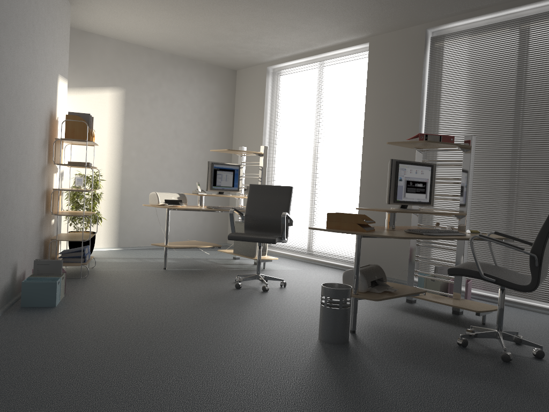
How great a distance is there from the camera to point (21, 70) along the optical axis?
3.65 m

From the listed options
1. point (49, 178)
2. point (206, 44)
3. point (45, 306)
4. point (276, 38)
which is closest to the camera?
point (45, 306)

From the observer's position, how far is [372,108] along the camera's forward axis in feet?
19.5

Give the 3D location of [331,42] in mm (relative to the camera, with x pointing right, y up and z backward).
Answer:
(748, 2166, -6287)

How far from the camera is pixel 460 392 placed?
2.48m

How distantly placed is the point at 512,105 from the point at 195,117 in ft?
15.3

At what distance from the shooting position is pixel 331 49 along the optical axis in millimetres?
6499

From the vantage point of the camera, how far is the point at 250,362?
8.94 feet

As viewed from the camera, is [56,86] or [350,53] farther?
[350,53]

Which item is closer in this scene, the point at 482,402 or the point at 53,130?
the point at 482,402

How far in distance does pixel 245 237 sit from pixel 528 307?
2.77 metres

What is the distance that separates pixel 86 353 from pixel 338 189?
447 cm

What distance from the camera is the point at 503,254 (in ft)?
15.7

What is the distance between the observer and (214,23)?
5.83 metres

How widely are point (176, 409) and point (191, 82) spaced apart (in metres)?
6.21

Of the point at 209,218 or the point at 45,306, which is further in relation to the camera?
the point at 209,218

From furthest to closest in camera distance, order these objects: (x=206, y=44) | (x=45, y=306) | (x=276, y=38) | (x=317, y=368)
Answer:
(x=206, y=44) → (x=276, y=38) → (x=45, y=306) → (x=317, y=368)

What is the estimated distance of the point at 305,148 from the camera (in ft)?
23.3

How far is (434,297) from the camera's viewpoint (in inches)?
164

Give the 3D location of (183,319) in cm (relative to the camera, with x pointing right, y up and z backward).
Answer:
(-67, -84, -352)

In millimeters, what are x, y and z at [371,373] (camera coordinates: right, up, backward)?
(544, -940, -2675)

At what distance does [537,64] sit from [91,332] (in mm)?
4568

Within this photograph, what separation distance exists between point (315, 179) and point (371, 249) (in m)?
1.49
